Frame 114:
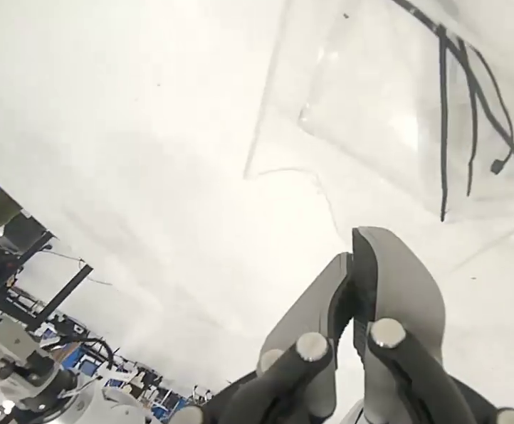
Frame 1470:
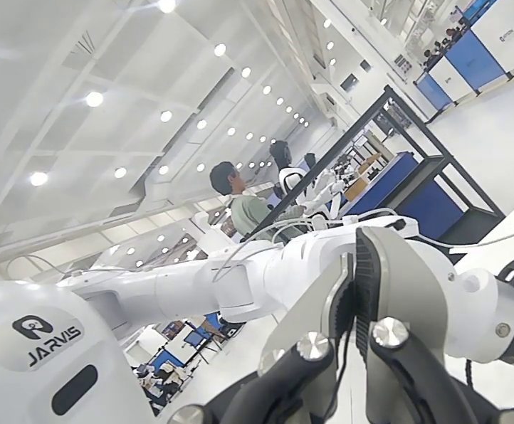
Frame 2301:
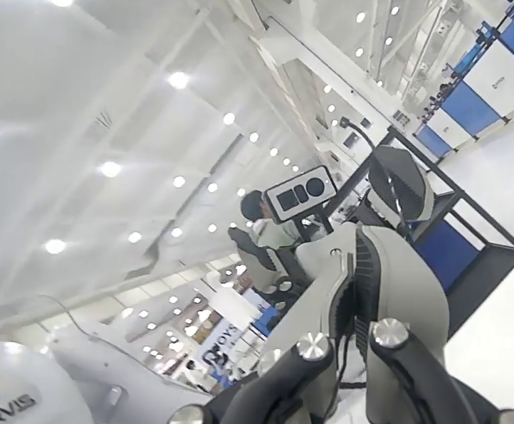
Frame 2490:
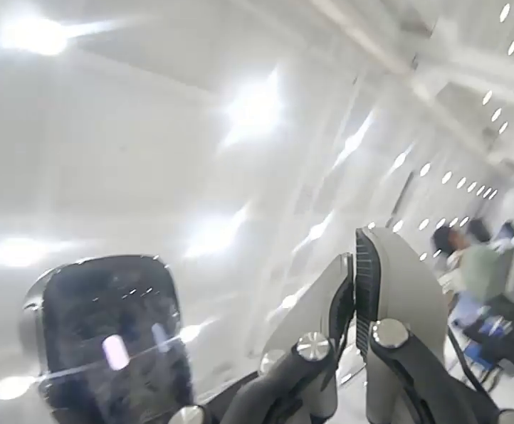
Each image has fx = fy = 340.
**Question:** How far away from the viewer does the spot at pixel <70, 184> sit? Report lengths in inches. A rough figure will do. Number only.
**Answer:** 144

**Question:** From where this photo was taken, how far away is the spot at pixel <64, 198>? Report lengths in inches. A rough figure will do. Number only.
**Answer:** 144

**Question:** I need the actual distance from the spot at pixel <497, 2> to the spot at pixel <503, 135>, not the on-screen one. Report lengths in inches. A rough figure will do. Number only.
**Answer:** 85

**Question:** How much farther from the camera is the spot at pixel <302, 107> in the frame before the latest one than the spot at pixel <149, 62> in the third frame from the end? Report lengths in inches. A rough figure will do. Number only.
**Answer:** 65

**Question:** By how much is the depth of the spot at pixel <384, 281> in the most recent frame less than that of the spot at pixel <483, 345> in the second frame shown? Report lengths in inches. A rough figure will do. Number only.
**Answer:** 5

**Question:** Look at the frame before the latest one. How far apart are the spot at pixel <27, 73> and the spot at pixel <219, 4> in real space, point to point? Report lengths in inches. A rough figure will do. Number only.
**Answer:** 86

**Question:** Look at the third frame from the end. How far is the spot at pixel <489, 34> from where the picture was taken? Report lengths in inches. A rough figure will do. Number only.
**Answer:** 154

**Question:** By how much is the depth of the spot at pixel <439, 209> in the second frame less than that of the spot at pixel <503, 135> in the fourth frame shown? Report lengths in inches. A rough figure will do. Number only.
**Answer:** 155

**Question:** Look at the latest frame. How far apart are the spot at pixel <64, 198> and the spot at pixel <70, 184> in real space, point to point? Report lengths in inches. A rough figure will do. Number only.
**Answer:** 6

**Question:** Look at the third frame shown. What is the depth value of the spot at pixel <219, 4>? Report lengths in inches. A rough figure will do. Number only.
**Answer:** 171

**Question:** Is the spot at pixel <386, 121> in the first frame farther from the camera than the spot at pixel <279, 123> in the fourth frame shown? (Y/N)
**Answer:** N

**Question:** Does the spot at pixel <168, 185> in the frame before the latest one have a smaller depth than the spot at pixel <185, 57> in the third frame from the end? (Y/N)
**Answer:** N

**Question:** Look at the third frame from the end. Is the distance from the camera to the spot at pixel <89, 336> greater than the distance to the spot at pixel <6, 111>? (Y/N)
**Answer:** N

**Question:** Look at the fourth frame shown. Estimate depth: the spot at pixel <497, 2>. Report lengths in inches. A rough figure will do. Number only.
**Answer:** 188

